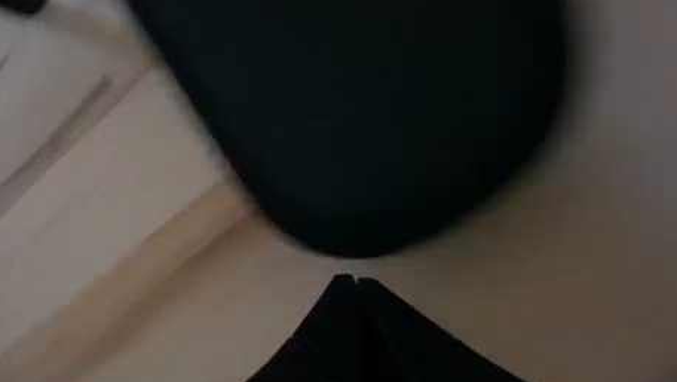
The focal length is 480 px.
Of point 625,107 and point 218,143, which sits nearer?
point 625,107

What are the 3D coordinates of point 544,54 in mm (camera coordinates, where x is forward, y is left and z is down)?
(107, -44, -29)

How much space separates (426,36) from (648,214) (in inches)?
2.37

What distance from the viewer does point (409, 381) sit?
0.063 meters

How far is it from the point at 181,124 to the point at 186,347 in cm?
6.8

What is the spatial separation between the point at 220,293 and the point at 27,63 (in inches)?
4.37

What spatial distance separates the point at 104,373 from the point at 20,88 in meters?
0.106

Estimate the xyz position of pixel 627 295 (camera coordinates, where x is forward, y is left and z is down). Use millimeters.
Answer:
(100, -59, 21)

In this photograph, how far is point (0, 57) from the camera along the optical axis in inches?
6.77

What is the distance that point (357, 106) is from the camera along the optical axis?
0.398ft

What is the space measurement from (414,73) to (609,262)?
5.9 centimetres

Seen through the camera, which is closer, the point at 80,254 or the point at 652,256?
the point at 652,256

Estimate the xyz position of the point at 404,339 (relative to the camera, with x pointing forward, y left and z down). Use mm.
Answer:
(74, -10, 23)

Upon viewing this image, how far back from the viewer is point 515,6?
10.8 centimetres

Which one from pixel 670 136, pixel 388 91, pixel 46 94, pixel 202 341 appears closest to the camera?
pixel 670 136

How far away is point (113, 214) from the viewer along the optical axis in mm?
152

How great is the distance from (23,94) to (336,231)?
12.9 centimetres

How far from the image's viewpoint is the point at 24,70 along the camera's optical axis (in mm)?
167

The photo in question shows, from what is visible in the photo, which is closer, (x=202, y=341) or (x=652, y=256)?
(x=652, y=256)

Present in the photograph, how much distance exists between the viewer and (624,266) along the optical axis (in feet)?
0.329

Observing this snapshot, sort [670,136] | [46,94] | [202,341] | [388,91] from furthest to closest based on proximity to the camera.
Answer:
[46,94] → [202,341] → [388,91] → [670,136]

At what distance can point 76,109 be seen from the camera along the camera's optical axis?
158 mm

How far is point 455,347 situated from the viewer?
72 mm
